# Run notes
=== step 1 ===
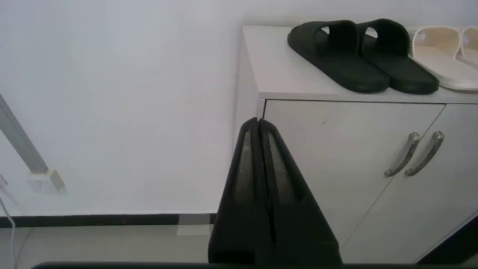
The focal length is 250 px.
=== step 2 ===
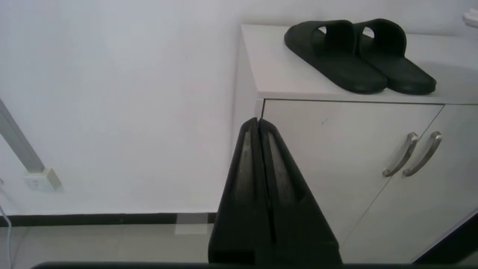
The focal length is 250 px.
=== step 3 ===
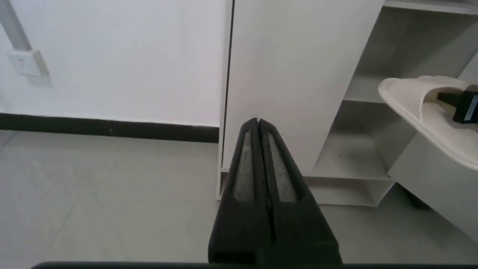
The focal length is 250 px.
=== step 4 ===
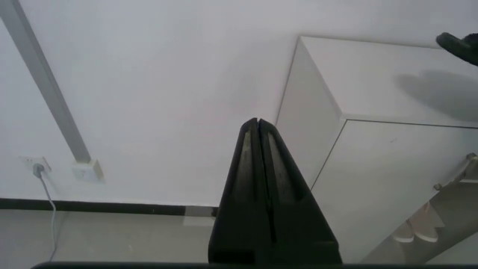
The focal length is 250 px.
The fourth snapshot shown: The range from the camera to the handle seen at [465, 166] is 38 centimetres.
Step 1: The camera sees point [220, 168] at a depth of 74 centimetres.
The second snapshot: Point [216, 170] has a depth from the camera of 75 centimetres.
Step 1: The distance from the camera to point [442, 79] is 32 centimetres.
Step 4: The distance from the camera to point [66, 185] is 81 centimetres.
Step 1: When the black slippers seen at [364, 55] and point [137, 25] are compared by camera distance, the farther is point [137, 25].
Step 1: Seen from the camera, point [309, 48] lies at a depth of 34 centimetres.
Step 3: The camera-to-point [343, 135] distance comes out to 77 centimetres.
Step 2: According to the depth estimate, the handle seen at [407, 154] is 35 centimetres from the camera.
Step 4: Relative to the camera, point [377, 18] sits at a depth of 51 centimetres.
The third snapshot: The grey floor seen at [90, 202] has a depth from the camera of 67 centimetres.
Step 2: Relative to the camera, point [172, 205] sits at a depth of 85 centimetres.
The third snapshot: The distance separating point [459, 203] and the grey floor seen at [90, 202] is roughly 89 centimetres.
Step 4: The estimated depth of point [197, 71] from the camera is 56 centimetres.
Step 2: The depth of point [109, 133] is 64 centimetres.
